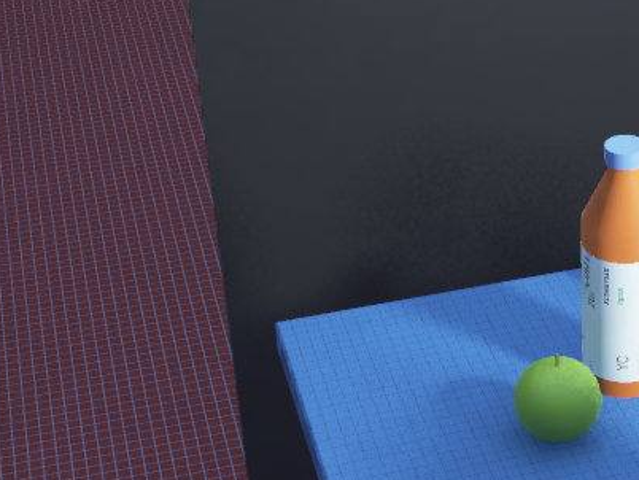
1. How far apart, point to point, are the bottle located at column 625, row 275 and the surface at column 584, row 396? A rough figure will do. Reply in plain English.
approx 0.1 m
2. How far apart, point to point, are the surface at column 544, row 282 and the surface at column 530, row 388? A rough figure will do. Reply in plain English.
approx 0.2 m
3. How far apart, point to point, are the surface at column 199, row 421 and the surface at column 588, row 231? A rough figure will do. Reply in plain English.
approx 1.2 m
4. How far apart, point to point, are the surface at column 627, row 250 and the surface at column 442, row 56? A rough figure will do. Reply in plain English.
approx 0.5 m
